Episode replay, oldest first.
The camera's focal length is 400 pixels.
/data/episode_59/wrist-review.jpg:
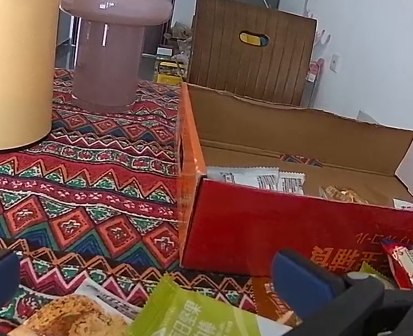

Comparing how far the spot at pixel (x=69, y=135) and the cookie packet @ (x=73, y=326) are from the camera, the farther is the spot at pixel (x=69, y=135).
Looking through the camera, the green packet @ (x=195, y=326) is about 19.1 cm away.
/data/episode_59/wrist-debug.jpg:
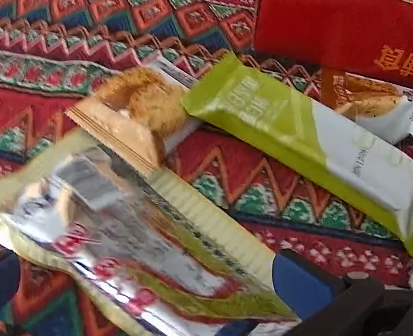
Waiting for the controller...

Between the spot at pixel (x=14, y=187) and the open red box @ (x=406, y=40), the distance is 25.1 cm.
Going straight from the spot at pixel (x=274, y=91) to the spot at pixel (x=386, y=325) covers 15.3 cm.
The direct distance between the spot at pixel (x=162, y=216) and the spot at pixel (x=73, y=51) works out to 14.3 cm.
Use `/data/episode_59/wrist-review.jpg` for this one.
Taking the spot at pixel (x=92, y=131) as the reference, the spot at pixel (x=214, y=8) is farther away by 74.5 cm.
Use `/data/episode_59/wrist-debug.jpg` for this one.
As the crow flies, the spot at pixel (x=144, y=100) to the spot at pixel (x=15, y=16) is 17.1 cm.
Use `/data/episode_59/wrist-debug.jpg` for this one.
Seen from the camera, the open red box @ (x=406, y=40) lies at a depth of 22.7 cm.
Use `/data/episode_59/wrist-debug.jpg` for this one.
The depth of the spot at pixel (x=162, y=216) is 18.7 cm.
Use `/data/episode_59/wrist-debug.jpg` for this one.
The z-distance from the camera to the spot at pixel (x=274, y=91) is 21.6 cm.
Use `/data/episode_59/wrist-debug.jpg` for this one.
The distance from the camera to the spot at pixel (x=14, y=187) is 18.2 cm.
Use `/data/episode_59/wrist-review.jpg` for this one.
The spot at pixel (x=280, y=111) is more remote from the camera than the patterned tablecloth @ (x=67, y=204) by 15.8 cm.
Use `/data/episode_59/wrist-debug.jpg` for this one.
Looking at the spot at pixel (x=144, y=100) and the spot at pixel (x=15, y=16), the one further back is the spot at pixel (x=15, y=16).
